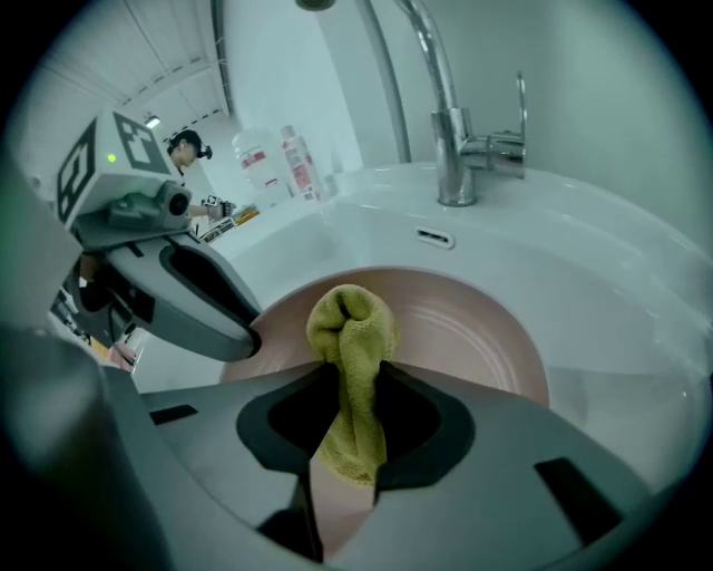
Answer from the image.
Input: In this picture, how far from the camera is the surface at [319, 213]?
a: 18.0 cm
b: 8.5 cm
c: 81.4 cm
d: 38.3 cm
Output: d
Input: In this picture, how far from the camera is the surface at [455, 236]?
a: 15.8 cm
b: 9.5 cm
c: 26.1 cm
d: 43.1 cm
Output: a
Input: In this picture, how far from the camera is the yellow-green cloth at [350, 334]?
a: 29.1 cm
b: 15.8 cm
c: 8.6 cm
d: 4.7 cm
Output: c
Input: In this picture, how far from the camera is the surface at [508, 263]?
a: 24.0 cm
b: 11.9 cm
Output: b
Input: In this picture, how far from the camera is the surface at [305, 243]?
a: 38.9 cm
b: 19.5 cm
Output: a
